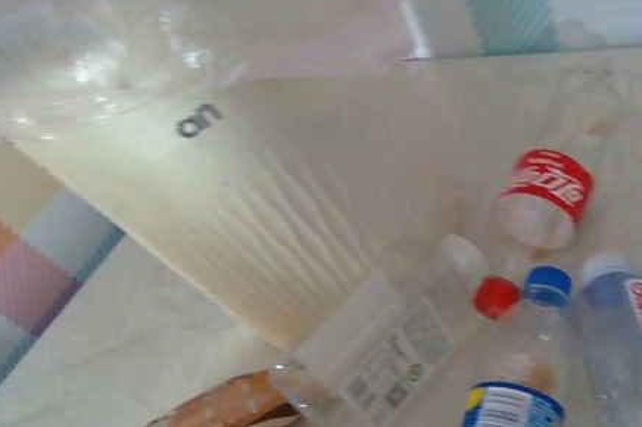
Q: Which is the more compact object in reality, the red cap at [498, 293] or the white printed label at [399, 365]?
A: red cap
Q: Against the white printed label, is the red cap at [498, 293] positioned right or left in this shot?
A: right
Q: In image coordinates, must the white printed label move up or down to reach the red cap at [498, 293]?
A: up
